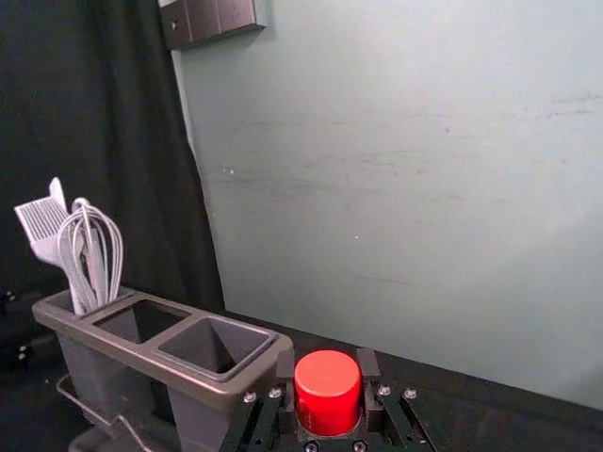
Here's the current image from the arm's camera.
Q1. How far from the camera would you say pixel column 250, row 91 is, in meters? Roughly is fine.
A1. about 0.80 m

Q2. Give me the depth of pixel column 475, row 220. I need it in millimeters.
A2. about 642 mm

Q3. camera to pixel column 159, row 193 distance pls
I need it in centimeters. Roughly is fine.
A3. about 91 cm

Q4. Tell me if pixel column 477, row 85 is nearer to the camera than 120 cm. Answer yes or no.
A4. yes

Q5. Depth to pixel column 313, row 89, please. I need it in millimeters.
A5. about 725 mm

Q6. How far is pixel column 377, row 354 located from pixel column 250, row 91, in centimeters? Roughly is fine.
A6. about 60 cm

